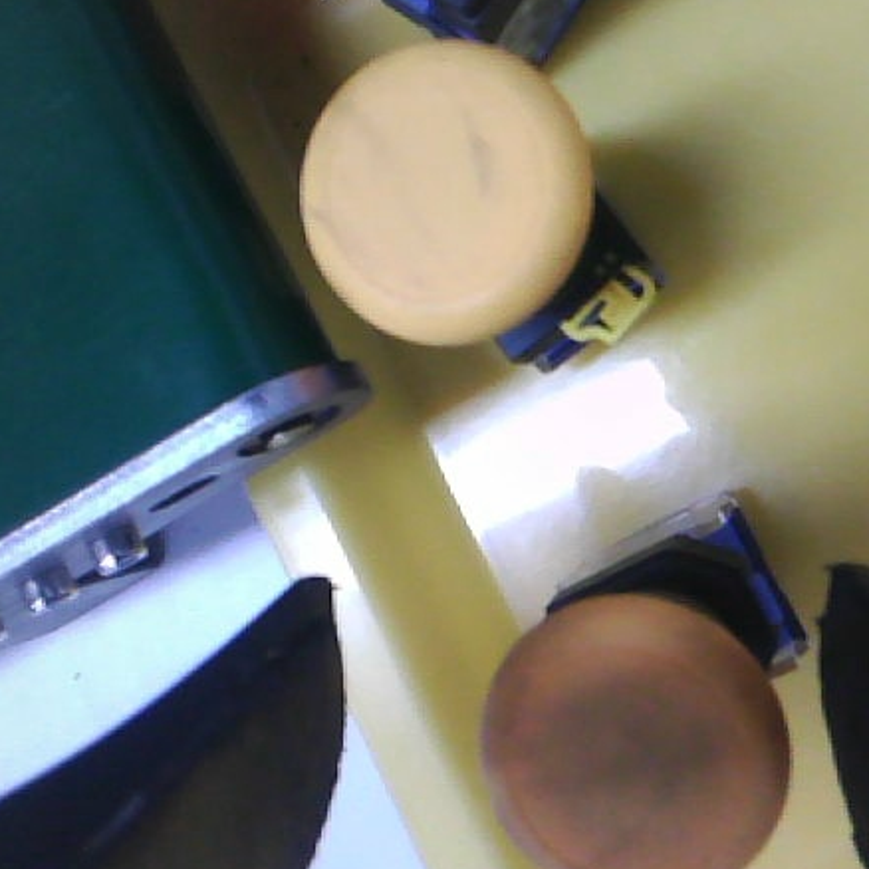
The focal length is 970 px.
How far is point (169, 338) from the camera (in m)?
0.14
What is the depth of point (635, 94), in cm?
19.5
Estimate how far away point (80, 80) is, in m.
0.14
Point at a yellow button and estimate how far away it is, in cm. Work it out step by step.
Location: (447, 189)
Edge pixels: (427, 45), (466, 342)
Size in the image = √((466 − 427)² + (342 − 45)²) = 300 px
Real size ≈ 3.8 cm
Distance = focal length × real size / size in the image = 970 × 3.8 / 300 = 12.3 cm
